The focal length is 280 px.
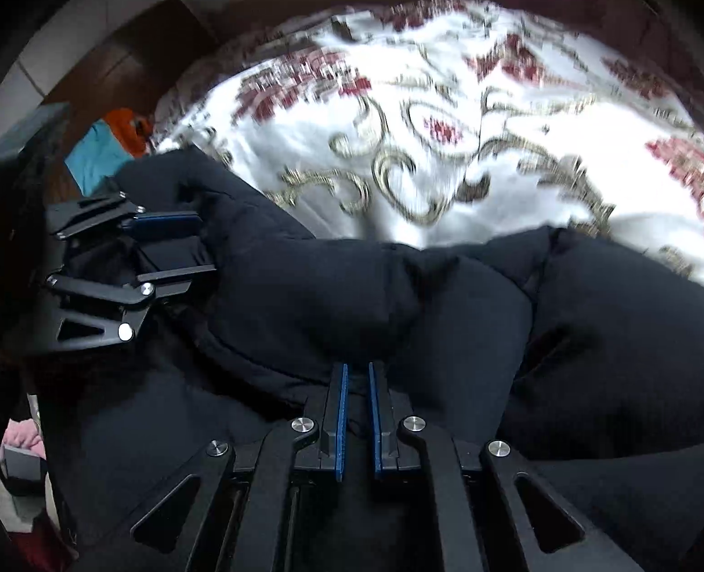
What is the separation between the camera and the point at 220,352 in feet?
0.371

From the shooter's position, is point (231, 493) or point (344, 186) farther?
point (344, 186)

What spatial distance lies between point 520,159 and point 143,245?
25.4 cm

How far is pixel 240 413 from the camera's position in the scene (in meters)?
0.103

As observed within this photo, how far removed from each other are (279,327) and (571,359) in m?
0.120

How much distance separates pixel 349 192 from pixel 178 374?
0.167 m

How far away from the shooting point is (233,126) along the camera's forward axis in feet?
0.808

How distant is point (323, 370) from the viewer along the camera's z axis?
10.9 cm

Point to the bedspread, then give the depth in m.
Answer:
[443, 107], 0.211 m

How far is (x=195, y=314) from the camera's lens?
123 mm

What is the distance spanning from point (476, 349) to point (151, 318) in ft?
0.455

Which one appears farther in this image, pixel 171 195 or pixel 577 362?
pixel 171 195

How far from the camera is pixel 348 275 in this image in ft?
0.373

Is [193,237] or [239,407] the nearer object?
[239,407]

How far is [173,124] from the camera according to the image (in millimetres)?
637

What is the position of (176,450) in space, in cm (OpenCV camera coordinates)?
(-7.3, 6.7, 8.4)

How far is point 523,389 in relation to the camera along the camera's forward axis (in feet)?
0.288

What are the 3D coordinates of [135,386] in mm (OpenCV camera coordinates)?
(-104, 46, 97)
